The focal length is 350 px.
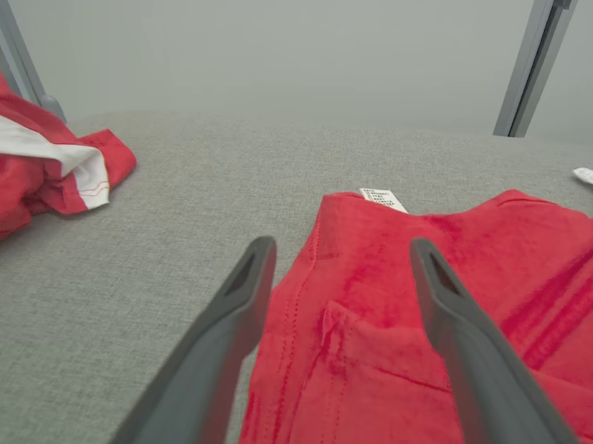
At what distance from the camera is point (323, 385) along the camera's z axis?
0.140 metres

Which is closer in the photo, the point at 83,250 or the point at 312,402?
the point at 312,402

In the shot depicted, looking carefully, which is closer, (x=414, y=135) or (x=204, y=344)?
(x=204, y=344)

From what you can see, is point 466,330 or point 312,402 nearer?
point 466,330

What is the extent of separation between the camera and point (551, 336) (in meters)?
0.152

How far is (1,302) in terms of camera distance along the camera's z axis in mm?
214

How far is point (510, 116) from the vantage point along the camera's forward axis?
61.6 centimetres

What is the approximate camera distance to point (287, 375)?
0.517ft

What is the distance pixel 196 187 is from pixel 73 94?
2.464 ft

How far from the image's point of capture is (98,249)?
0.241 meters

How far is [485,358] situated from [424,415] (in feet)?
0.265

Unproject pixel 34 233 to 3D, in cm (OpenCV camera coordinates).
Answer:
(-17.4, 0.8, 26.0)

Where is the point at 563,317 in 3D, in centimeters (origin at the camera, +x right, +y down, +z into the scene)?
(13.6, 4.9, 15.9)

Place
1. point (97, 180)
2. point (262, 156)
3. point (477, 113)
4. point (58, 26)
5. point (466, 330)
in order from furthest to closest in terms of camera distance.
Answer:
point (58, 26) > point (477, 113) > point (262, 156) > point (97, 180) > point (466, 330)

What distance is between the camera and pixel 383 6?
1.873ft

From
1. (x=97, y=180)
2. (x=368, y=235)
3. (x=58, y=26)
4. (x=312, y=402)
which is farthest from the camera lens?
(x=58, y=26)

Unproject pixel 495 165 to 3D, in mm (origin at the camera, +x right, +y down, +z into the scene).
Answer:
(182, -53, 300)

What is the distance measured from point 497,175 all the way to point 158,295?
27.5cm

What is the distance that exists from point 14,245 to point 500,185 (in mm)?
354

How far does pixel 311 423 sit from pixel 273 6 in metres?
0.670

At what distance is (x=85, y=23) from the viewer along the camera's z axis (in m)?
0.737

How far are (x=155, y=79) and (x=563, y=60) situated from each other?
786mm

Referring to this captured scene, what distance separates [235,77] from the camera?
0.721 m
